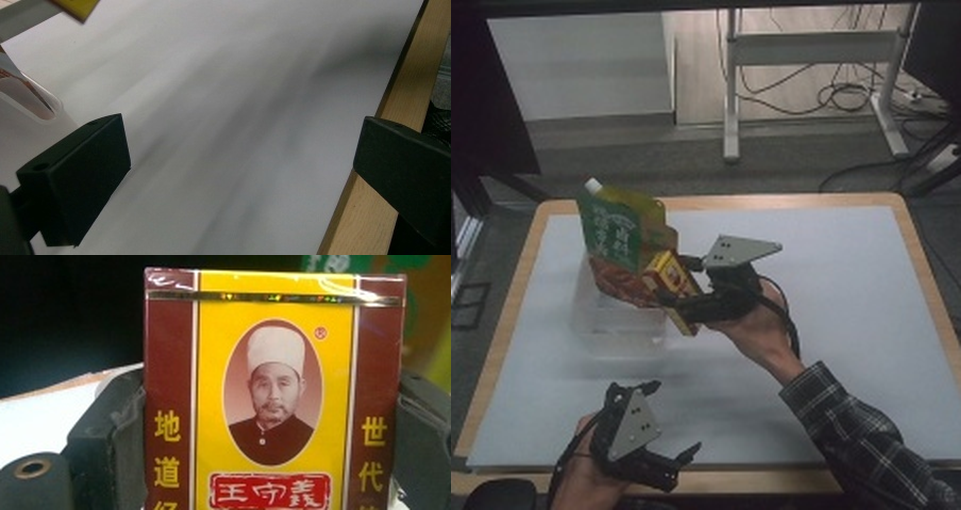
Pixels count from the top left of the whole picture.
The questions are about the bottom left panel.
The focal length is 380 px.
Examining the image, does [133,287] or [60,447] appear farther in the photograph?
[133,287]

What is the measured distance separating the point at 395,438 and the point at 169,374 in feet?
0.180

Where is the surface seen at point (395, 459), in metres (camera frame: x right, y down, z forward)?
(0.040, 0.018, 0.088)

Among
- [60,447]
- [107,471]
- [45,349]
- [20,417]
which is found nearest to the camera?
[107,471]

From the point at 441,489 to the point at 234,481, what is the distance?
4.4 centimetres

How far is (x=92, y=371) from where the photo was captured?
1.296 m

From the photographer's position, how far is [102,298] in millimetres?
1154

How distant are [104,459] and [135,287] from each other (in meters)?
1.180

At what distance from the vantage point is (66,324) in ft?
3.791

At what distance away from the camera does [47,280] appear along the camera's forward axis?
3.431ft

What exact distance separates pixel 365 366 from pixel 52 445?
309mm

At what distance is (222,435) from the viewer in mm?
89

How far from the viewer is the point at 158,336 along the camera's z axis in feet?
0.279

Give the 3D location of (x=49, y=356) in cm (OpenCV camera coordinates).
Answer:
(-55.9, -8.5, 119.2)

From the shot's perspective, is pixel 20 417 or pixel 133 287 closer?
pixel 20 417

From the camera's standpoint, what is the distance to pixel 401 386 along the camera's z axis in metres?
0.089

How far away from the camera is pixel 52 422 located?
0.351 meters

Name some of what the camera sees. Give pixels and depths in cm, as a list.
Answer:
- flat cardboard box (274, 424): 8.8 cm
